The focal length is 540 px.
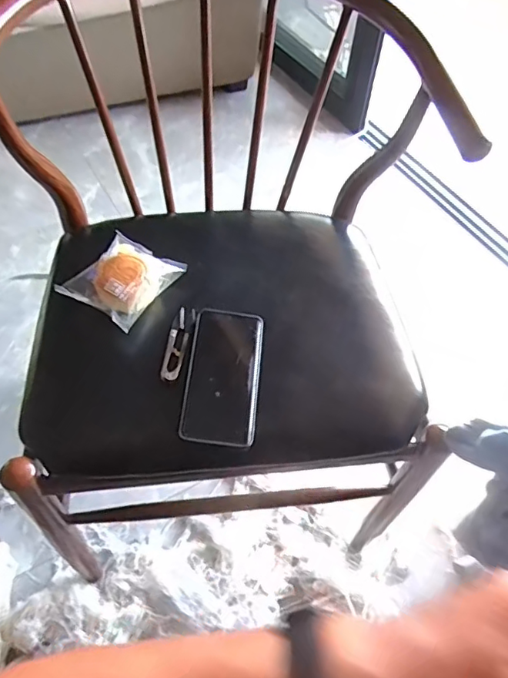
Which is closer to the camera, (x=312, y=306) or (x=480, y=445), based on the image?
(x=480, y=445)

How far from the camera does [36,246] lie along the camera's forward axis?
1283 millimetres

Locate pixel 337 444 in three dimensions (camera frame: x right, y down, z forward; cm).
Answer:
(9.2, 11.7, 59.9)

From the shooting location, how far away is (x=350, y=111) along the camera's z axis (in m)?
1.456

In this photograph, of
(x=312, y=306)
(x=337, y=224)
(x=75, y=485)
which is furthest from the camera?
(x=337, y=224)

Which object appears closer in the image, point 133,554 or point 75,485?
point 75,485

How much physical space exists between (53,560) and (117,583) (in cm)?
12.1

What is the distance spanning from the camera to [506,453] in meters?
0.453

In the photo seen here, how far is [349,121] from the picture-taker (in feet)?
4.815

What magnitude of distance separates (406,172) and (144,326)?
76.7 cm

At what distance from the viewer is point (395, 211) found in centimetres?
116.7

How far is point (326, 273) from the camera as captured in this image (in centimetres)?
67.6

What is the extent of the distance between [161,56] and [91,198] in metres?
0.720

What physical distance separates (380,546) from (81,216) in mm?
692

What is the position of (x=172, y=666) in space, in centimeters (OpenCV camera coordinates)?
(-3.9, 15.8, 26.1)

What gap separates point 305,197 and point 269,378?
1054 mm

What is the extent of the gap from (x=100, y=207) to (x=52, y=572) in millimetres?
856

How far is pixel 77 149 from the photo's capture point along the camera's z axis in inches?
56.89

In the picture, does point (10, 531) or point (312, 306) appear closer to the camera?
point (312, 306)

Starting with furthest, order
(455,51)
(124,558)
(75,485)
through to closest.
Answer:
(455,51)
(124,558)
(75,485)

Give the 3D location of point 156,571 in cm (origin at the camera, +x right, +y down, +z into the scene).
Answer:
(-14.8, 35.3, 82.4)

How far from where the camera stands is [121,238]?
64.5 centimetres

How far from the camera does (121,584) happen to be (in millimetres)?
810
